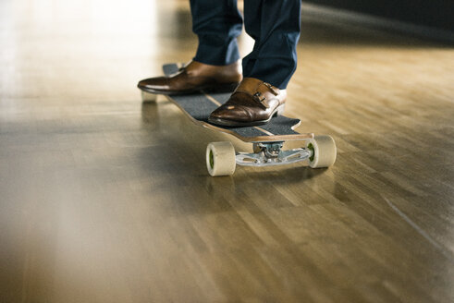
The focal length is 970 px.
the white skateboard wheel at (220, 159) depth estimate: 2.00 m
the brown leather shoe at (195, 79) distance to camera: 2.41 m
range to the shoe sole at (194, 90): 2.41 m
